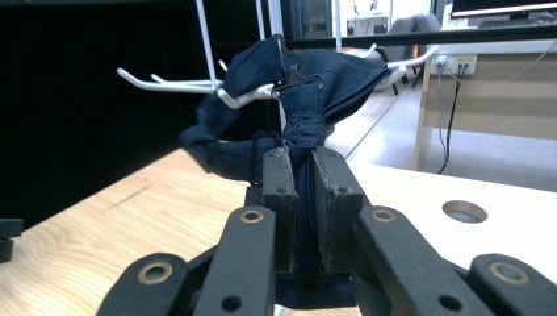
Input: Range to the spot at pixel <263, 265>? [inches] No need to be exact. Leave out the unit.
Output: 2
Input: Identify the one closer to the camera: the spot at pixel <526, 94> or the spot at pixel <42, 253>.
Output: spot at pixel <42, 253>
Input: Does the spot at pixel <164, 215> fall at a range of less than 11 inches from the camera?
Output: No
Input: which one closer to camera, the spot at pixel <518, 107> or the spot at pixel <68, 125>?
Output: spot at pixel <68, 125>
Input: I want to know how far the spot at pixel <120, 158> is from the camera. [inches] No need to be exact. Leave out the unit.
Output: 48
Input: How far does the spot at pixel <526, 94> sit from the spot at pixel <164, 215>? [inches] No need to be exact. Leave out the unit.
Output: 56
